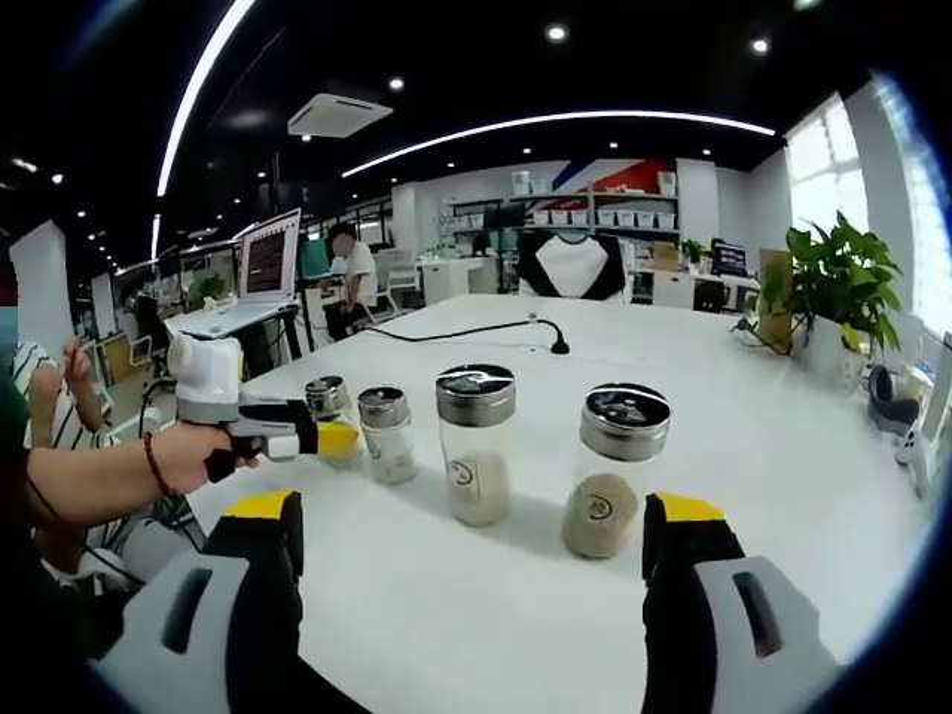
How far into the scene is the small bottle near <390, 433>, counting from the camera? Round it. 26 cm.
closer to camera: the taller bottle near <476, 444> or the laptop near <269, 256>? The taller bottle.
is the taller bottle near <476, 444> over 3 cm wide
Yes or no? Yes.
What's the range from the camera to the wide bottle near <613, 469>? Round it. 15 cm.
